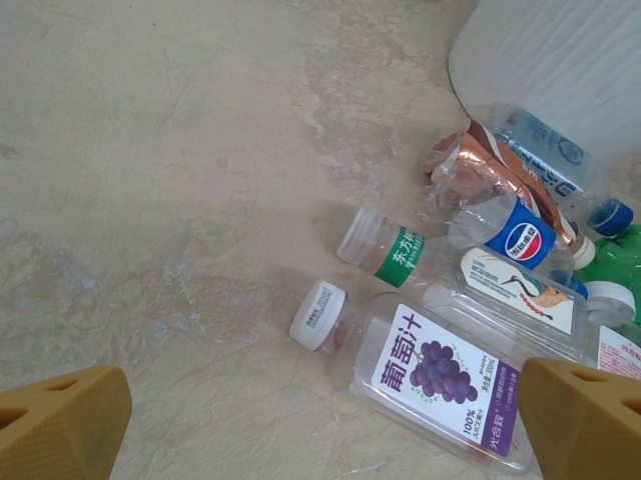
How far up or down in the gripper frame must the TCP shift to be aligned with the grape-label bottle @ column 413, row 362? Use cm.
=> 9.1 centimeters down.
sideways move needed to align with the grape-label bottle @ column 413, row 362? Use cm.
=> 5.4 centimeters right.
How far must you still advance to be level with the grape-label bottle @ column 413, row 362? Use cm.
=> 10.1 centimeters.
